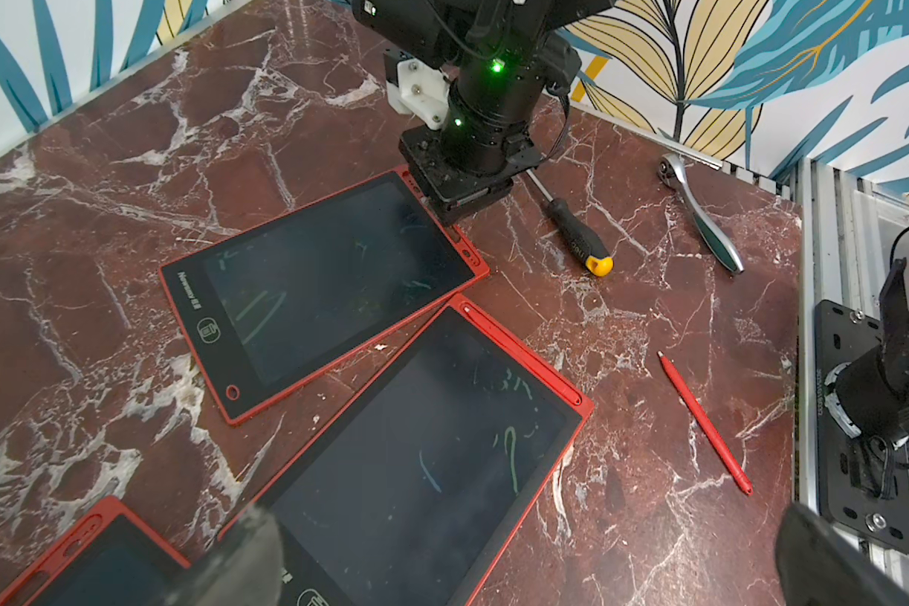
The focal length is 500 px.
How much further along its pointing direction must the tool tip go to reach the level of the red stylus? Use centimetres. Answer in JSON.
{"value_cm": 24.8}
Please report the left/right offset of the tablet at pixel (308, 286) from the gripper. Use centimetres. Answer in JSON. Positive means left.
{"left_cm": 17.9}
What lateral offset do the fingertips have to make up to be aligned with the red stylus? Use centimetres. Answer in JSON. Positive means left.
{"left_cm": -13.8}
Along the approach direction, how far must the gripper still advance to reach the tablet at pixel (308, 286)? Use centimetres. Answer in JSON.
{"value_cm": 28.8}
